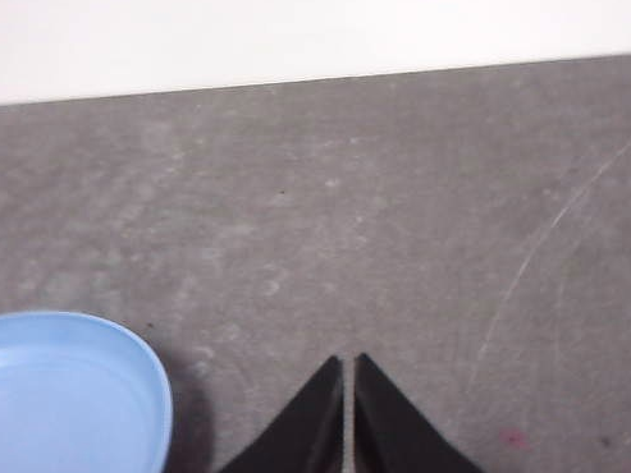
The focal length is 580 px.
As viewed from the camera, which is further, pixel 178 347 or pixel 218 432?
pixel 178 347

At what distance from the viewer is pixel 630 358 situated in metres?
0.271

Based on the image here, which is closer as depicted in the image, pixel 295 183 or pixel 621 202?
pixel 621 202

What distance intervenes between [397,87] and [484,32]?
0.386 ft

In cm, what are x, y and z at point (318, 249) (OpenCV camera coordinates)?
(0.2, 0.9, 38.5)

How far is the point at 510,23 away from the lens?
636mm

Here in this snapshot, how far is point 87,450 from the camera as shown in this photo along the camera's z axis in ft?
0.883

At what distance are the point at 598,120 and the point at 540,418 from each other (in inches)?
13.71

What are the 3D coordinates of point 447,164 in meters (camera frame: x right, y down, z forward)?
(0.108, -0.060, 0.470)

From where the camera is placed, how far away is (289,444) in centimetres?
8.6

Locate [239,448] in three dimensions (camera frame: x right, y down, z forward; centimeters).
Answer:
(-3.3, 9.4, 25.9)

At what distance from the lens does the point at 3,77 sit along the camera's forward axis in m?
0.736

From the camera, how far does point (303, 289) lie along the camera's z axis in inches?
13.78

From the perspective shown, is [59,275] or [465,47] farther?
[465,47]

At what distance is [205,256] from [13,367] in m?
0.130

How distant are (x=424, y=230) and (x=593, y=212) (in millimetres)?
114

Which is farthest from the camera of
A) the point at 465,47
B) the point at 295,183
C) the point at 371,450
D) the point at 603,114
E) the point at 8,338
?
the point at 465,47

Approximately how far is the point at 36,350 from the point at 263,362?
4.77 inches

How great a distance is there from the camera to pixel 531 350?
0.283 meters

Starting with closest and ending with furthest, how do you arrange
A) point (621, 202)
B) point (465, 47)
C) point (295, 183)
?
point (621, 202)
point (295, 183)
point (465, 47)

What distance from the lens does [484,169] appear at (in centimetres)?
45.3

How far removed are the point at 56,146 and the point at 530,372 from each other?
519 mm

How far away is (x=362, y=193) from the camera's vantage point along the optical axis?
0.444 m
